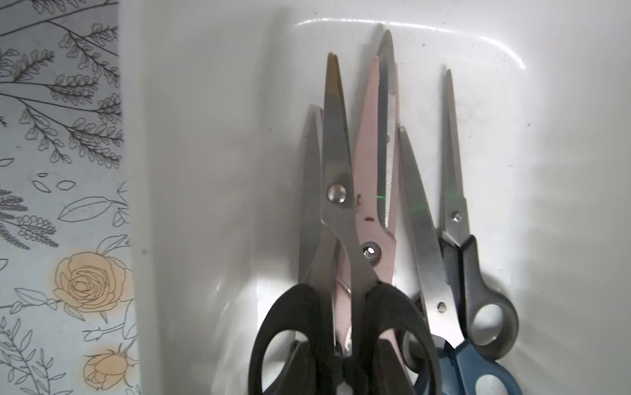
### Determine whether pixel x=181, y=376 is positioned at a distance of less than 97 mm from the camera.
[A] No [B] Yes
[B] Yes

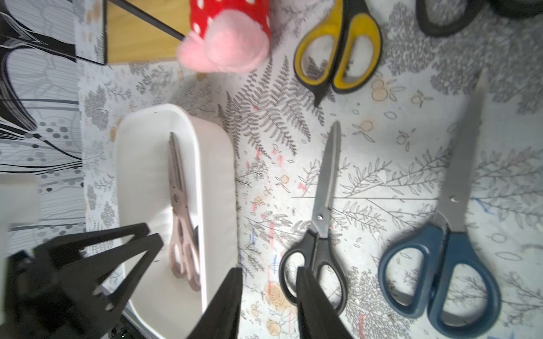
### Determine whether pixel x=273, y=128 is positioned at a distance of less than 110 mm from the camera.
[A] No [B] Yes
[A] No

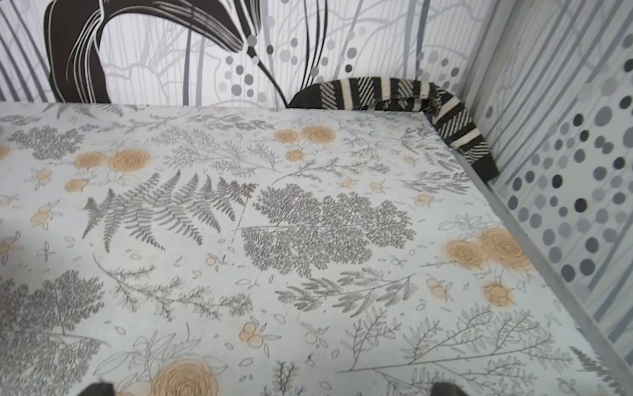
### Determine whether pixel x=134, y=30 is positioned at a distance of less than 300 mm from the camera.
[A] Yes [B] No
[B] No

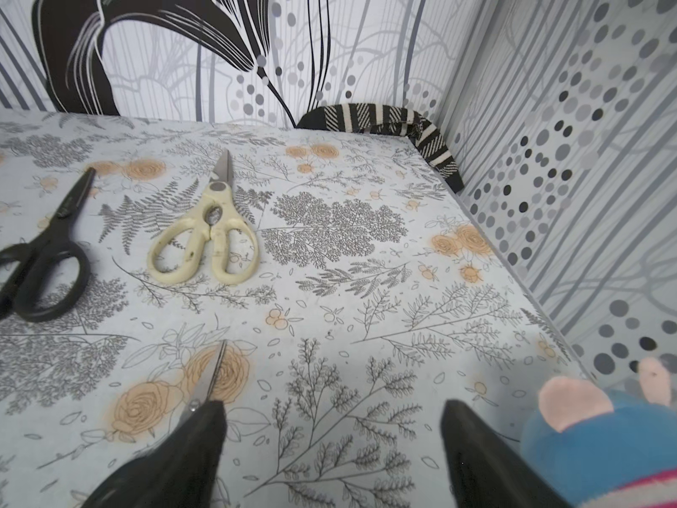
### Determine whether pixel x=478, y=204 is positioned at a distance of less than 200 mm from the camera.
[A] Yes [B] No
[B] No

